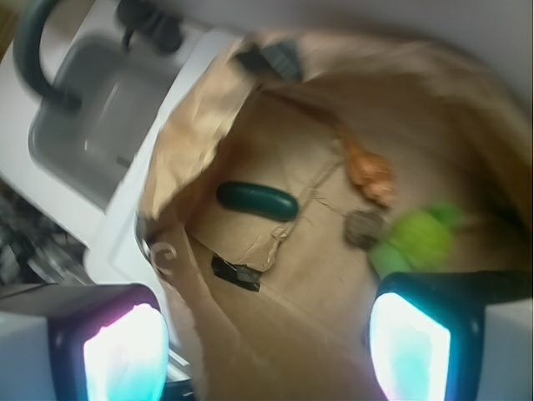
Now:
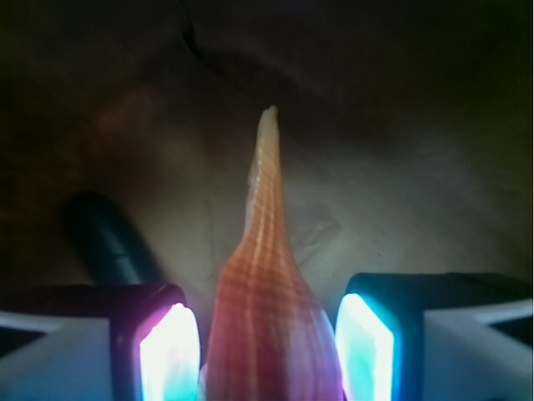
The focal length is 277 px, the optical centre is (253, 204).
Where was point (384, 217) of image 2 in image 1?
[371, 141]
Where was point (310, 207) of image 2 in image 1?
[333, 142]
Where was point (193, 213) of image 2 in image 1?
[276, 155]
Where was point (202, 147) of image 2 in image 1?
[275, 122]
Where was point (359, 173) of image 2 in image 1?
[355, 121]
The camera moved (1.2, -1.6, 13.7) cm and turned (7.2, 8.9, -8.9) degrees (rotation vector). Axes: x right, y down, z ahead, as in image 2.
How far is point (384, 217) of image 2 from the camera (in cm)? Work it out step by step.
In image 1: (371, 141)
Lens distortion: small
Corrected for the turn = (371, 141) rotated by (-7.2, -8.9, 8.9) degrees = (327, 193)
Disparity in x = 327 - 384 = -57 px
Pixels from centre = 327 - 253 = 74 px
Depth = (focal length × move right - pixels from centre × move ahead) / disparity = (277 × 1.2 - 74 × 13.7) / (-57) = (332.4 - 1013.8) / (-57) = -681.4 / (-57) = 12.0 cm
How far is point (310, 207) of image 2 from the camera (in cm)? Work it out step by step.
In image 1: (333, 142)
Lens distortion: small
Corrected for the turn = (333, 142) rotated by (-7.2, -8.9, 8.9) degrees = (293, 188)
Disparity in y = 188 - 207 = -19 px
Pixels from centre = 188 - 204 = -16 px
Depth = (focal length × move down - pixels from centre × move ahead) / disparity = (277 × (-1.6) - (-16) × 13.7) / (-19) = (-443.2 - (-219.2)) / (-19) = -224 / (-19) = 11.8 cm
